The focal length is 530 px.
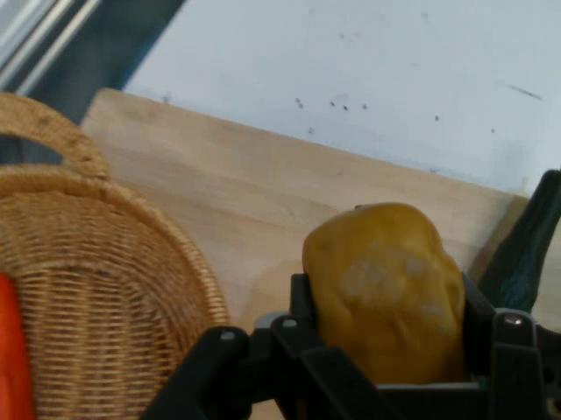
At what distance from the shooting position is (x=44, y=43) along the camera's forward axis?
1.660 ft

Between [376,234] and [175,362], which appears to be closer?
[376,234]

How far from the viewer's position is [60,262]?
0.369 metres

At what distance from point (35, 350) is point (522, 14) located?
1.505 ft

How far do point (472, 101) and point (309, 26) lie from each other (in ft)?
0.498

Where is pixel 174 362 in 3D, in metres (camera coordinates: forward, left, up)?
(0.339, 0.067, -0.098)

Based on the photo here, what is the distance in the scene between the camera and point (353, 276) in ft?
0.511

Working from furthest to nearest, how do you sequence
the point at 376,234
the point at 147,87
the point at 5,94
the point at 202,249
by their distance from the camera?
1. the point at 147,87
2. the point at 202,249
3. the point at 5,94
4. the point at 376,234

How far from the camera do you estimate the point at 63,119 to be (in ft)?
0.952

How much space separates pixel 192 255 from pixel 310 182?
130 mm

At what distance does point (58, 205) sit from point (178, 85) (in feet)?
0.514

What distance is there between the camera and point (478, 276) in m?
0.356

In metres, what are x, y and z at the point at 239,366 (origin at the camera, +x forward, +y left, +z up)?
(0.128, 0.010, -0.038)

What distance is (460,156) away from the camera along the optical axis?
1.339 ft

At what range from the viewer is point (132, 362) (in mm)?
344

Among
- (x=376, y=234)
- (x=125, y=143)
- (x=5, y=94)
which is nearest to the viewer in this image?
(x=376, y=234)

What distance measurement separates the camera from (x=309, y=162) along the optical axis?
0.395 meters

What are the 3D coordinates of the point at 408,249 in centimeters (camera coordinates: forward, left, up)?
(15.8, -3.8, -1.2)

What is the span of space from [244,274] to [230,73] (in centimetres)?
18.1

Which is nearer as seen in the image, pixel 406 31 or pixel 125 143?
pixel 125 143

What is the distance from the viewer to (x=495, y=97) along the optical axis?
0.425 metres

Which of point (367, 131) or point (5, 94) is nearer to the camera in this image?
point (5, 94)

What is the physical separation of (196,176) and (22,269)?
13.6 centimetres
